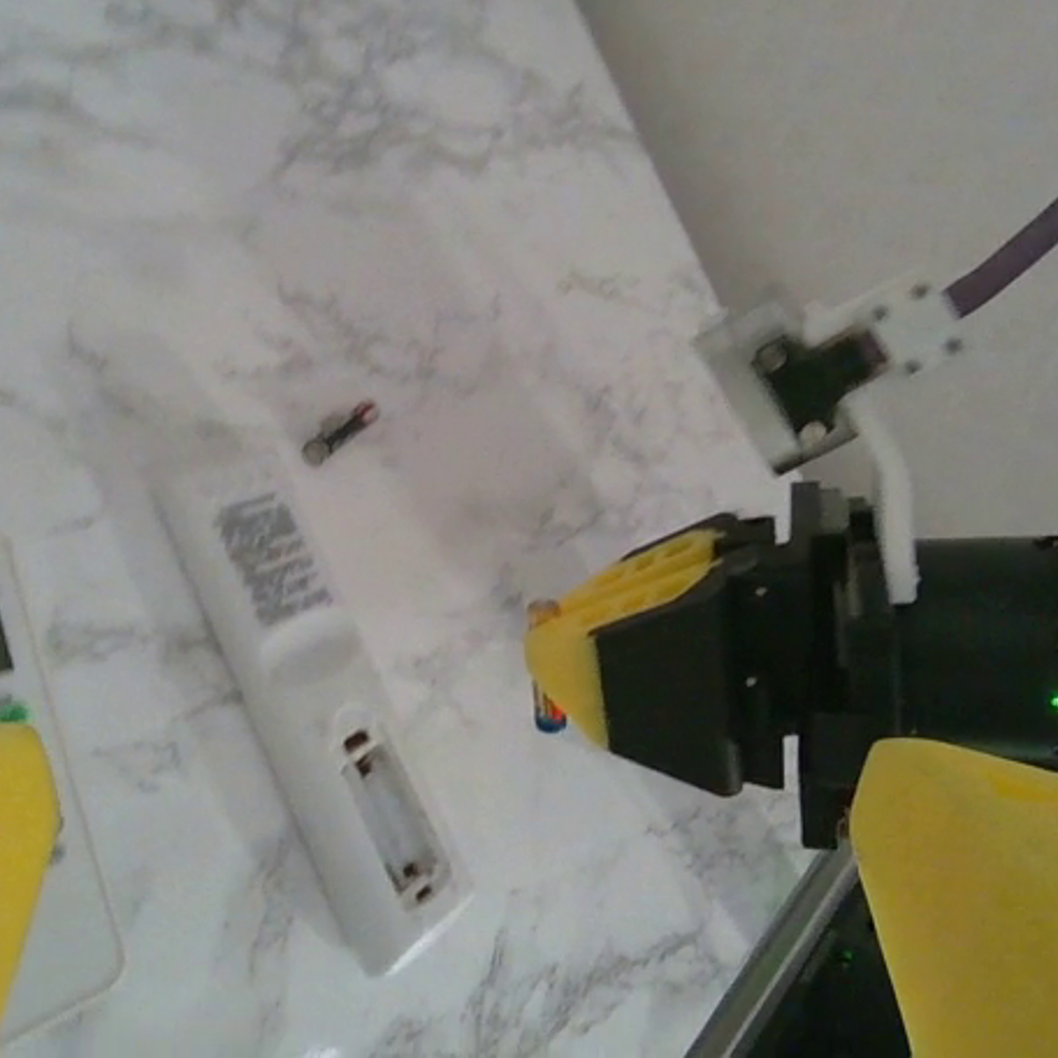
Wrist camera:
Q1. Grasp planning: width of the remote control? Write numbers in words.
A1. Five centimetres.

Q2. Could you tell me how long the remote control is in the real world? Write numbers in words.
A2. Eighteen centimetres.

